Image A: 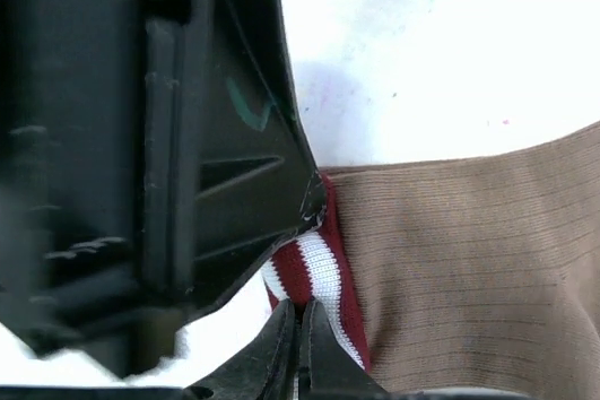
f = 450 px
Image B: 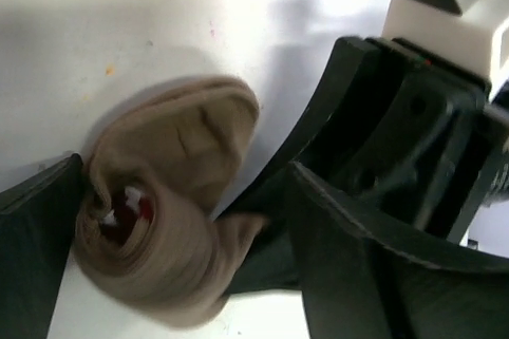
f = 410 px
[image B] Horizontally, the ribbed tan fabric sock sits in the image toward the left.
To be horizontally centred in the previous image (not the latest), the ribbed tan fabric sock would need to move left.
